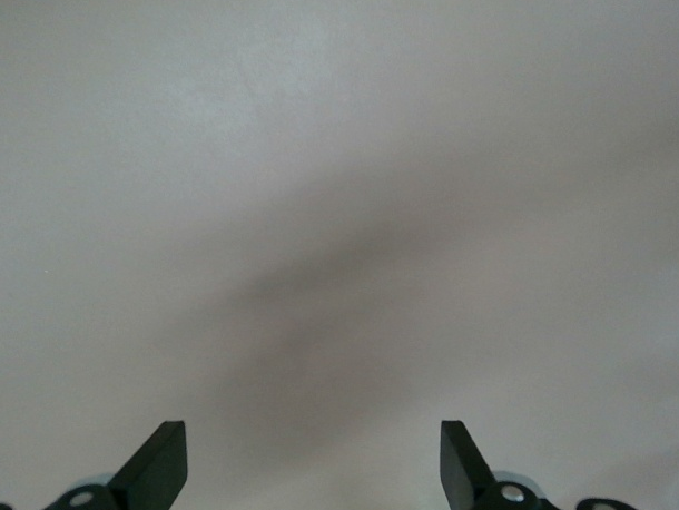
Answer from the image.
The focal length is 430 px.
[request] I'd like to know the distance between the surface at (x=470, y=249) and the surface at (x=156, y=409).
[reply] roughly 0.415 meters
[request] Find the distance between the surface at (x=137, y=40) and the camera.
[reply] roughly 0.402 meters
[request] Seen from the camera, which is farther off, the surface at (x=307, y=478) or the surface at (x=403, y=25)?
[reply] the surface at (x=307, y=478)
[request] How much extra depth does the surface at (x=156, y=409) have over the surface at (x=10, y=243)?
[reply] roughly 0.070 meters
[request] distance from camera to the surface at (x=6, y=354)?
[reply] roughly 0.468 meters
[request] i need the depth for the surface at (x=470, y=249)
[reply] roughly 0.499 meters
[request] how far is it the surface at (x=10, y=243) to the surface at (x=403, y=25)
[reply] roughly 0.452 meters
